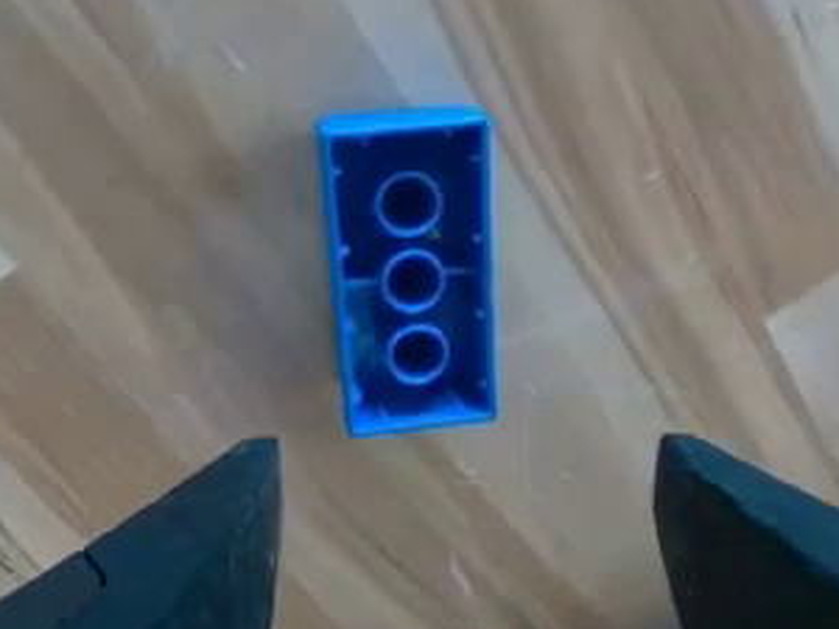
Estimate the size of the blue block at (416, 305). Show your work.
Real size ≈ 6.6 cm
Edges: (402, 112), (426, 425)
Size in the image = √((426 - 402)² + (425 - 112)²) = 314 px
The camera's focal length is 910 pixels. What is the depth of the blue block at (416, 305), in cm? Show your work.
Distance = focal length × real size / size in the image = 910 × 6.6 / 314 = 19.1 cm
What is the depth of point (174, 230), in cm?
19.7
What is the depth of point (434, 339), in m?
0.192
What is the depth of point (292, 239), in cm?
20.2
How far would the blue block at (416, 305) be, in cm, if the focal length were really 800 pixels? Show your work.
Distance = focal length × real size / size in the image = 800 × 6.6 / 314 = 16.8 cm
